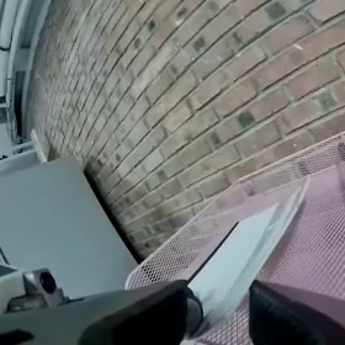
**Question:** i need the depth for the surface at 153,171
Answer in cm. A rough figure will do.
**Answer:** 69 cm

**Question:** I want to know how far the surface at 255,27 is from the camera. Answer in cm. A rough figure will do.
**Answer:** 34 cm

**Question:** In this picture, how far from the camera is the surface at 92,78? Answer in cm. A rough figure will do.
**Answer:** 77 cm

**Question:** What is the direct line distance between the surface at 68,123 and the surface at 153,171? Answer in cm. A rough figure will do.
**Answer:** 68 cm

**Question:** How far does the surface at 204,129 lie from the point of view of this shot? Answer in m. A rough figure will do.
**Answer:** 0.50 m

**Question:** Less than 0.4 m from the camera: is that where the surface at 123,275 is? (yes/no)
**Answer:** No

